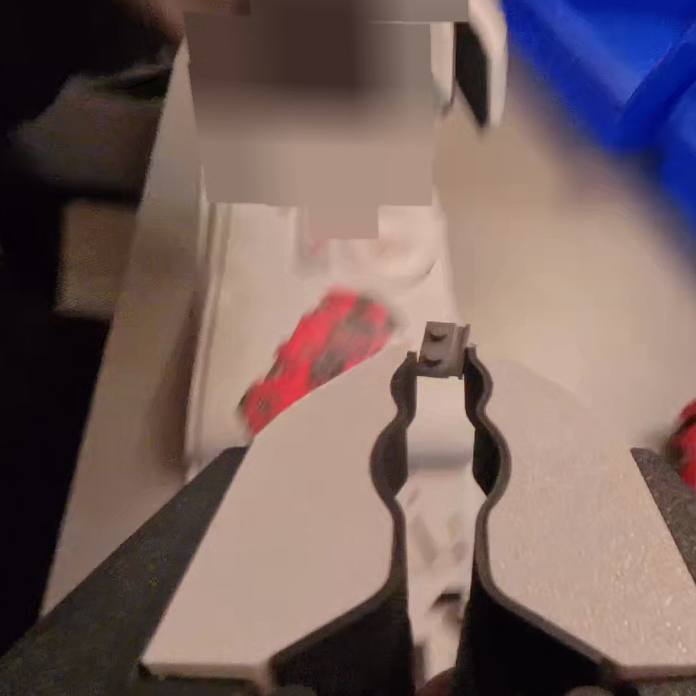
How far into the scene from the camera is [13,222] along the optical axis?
41.6 centimetres

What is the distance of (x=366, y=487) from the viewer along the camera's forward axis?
8.6cm

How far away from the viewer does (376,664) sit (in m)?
0.072

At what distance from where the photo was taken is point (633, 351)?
329mm

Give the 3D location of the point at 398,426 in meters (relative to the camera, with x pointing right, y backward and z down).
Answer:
(0.010, -0.100, 0.014)

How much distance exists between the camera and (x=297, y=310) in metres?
0.298

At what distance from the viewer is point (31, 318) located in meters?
0.307

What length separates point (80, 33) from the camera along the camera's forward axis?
0.950 ft

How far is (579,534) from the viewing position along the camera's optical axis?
0.073 meters

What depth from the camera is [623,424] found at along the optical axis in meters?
0.297
